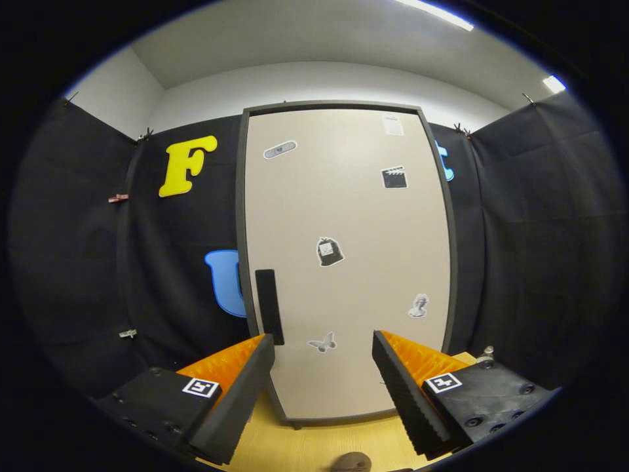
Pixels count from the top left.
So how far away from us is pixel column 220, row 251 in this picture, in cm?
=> ~74.4 cm
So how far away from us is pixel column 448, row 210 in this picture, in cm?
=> ~32.3 cm
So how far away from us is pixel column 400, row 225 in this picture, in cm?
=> ~32.5 cm
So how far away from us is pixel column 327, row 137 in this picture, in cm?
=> ~33.6 cm
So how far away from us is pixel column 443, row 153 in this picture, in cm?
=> ~89.5 cm
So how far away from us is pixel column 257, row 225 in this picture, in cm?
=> ~32.5 cm
